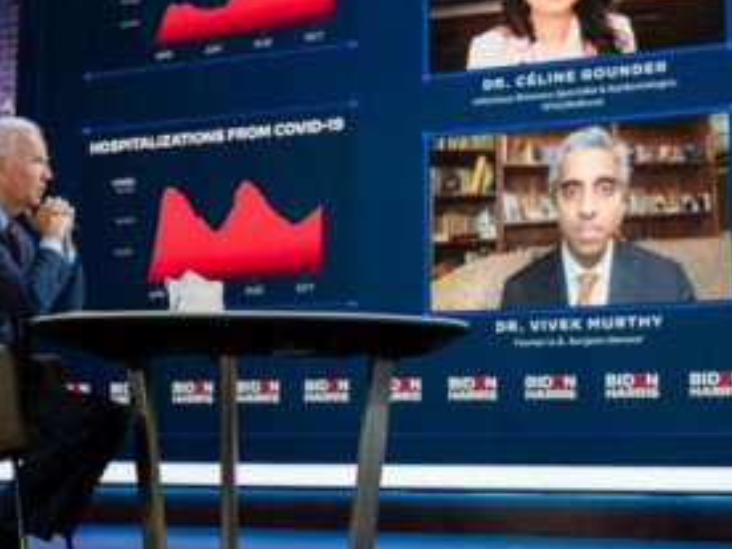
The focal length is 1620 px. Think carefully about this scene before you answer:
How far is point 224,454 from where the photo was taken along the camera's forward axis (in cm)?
377

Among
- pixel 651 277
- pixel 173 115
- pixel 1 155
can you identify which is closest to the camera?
pixel 1 155

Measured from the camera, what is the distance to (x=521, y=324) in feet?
20.6

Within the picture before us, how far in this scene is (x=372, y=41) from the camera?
6646 millimetres

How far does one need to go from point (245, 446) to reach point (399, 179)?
1.30 m

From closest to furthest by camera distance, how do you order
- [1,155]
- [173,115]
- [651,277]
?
[1,155], [651,277], [173,115]

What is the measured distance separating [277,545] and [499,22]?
218cm

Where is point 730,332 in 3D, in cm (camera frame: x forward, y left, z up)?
(587, -132, -21)

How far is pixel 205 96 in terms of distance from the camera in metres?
7.03

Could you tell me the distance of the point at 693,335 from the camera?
5944 millimetres

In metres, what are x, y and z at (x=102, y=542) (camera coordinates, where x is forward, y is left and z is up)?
(6.07, 0.96, -0.97)

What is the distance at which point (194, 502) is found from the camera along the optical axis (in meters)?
7.04

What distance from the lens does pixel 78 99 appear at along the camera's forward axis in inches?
290

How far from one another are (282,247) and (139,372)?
293cm

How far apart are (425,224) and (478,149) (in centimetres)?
37

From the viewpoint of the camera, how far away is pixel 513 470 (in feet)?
20.5

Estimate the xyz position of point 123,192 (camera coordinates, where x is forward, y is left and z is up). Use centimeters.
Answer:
(721, 107, 37)

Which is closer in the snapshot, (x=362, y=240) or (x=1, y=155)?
(x=1, y=155)

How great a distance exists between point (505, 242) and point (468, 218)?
0.19m

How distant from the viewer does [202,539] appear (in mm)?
6206

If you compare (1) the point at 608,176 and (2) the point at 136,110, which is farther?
(2) the point at 136,110

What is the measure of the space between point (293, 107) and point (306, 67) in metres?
0.18
